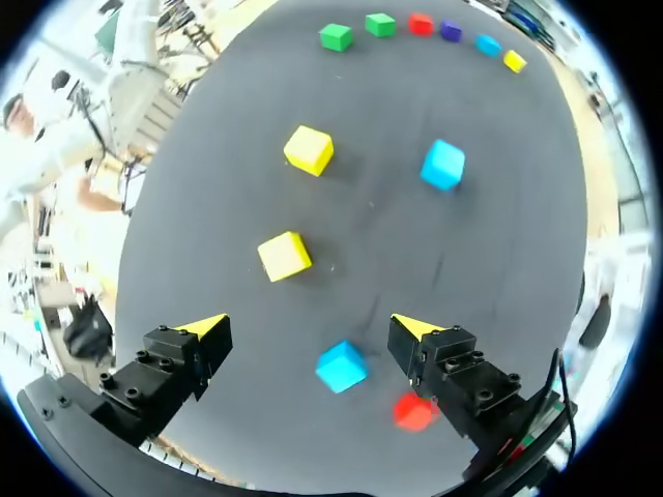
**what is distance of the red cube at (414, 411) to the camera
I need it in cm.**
13.9 cm

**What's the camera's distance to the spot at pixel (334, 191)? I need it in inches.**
7.6 in

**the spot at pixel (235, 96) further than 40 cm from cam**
no

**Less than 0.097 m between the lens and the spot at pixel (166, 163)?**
no

